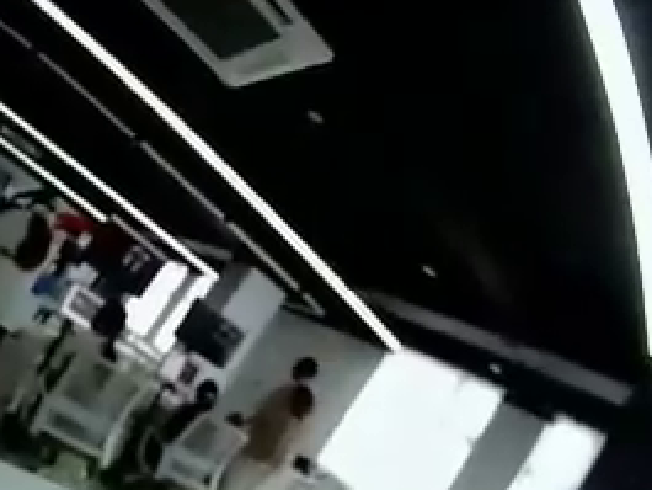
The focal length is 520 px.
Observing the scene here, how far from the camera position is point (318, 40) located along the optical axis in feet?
6.918

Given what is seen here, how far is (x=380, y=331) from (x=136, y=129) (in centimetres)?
347.2

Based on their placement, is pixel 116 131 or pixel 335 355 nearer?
pixel 116 131

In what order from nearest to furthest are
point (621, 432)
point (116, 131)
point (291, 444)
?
point (621, 432)
point (291, 444)
point (116, 131)

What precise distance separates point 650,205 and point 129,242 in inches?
115.33

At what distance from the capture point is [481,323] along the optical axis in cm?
443.5

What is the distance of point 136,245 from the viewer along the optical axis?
10.899 feet

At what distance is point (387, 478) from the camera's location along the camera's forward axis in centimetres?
502.5

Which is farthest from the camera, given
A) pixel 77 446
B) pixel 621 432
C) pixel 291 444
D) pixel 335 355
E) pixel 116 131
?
pixel 335 355

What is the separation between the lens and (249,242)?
630.6cm

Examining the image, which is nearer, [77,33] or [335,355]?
[77,33]

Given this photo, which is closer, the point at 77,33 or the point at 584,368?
the point at 77,33

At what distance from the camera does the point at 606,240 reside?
2.560m

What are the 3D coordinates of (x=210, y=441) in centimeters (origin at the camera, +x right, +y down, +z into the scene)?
(-76.7, 123.2, 314.3)

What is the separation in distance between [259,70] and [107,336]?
5.418ft

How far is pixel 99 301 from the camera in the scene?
3177 mm

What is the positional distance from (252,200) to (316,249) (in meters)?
0.799

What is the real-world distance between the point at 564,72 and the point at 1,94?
6.557 metres

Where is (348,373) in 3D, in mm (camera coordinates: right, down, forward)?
(266, 1541, 6150)

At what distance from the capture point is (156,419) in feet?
11.094

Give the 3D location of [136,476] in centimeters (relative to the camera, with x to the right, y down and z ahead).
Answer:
(-140.0, 155.6, 330.3)

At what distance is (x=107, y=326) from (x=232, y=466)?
4.711 ft

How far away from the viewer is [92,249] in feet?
10.292
